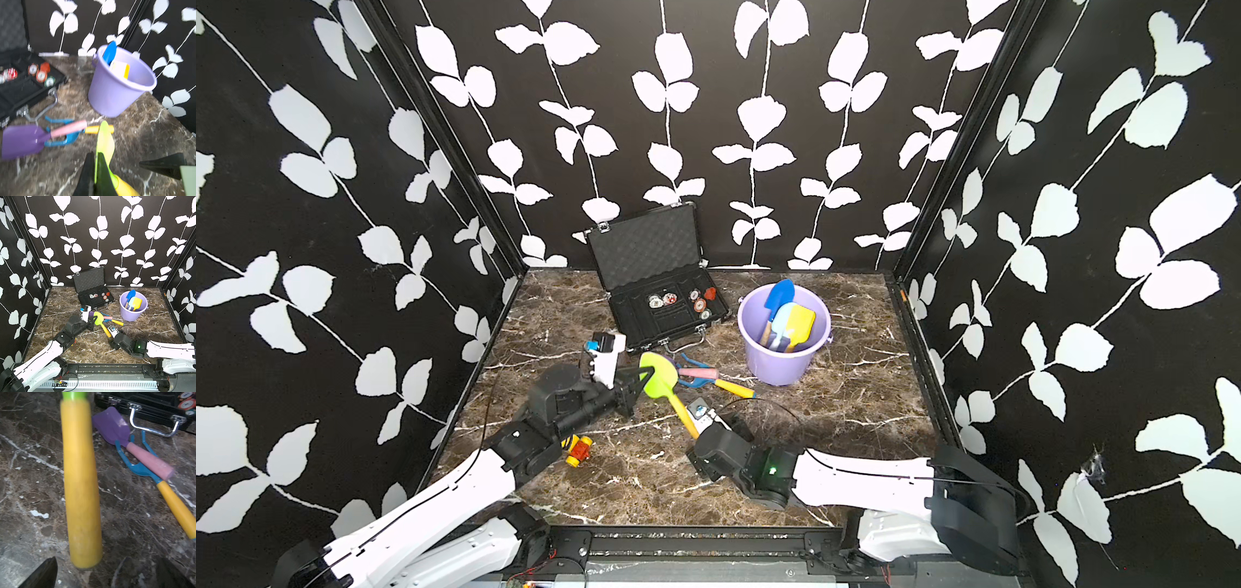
What is the depth gap between the gripper fingertips and the pink handle at (150,461), along the approach direction only? Measure in meters. 0.169
Please give the horizontal and the vertical move that line up the jaws with the pink handle at (150,461). Measure in meters. Use signs: + is right and down. [+0.082, -0.027]
